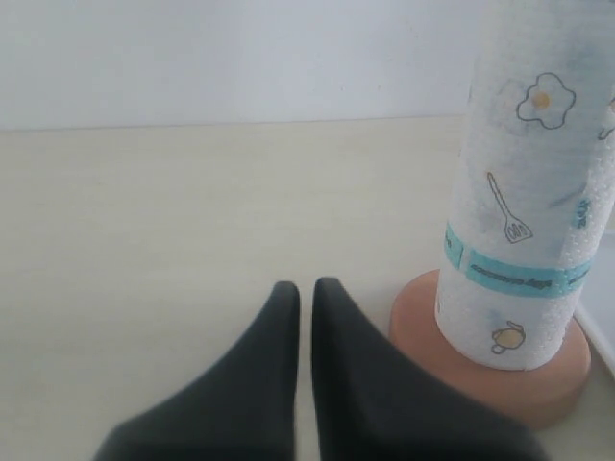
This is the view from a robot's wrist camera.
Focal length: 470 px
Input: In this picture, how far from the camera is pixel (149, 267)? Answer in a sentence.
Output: The range from the camera to pixel (149, 267) is 41.5 cm.
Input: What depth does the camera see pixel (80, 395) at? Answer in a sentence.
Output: From the viewpoint of this photo, pixel (80, 395) is 31.1 cm away.
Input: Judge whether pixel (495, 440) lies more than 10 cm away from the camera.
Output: No
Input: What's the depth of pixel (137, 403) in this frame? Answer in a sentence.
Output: Along the camera's viewing axis, pixel (137, 403) is 30.5 cm out.
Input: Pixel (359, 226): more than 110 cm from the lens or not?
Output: No
